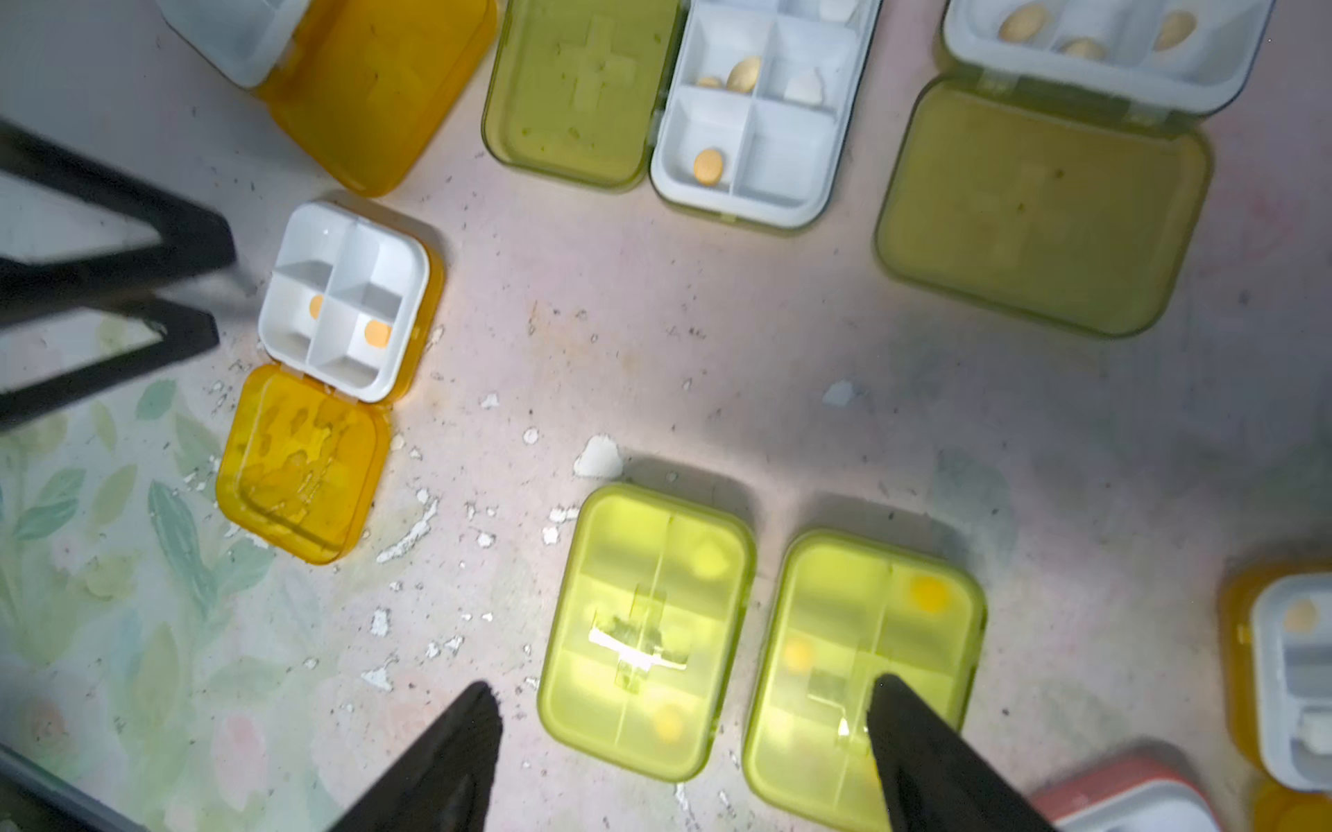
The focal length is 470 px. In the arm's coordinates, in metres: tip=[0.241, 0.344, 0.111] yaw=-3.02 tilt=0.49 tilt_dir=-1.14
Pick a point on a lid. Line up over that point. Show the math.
Lid: pixel (659, 573)
Spot straight below the gripper: (705, 575)
Error right in the image ≈ -0.017 m
Error up in the image ≈ 0.000 m
Image right, in the arm's axes = (cos(yaw), sin(yaw)) = (cos(-3.02), sin(-3.02)) = (-0.993, -0.121)
Image up, in the arm's axes = (-sin(yaw), cos(yaw)) = (0.121, -0.993)
Move = error right * image right + error up * image up = -0.017 * (-0.993, -0.121) + 0.000 * (0.121, -0.993) = (0.017, 0.002) m
Target = tip + move = (0.241, 0.344) + (0.017, 0.002) = (0.258, 0.346) m
Distance to move = sqrt(0.017^2 + 0.002^2) = 0.017 m
Lined up before moving (within 0.02 m)? 0.017 < 0.02, so yes
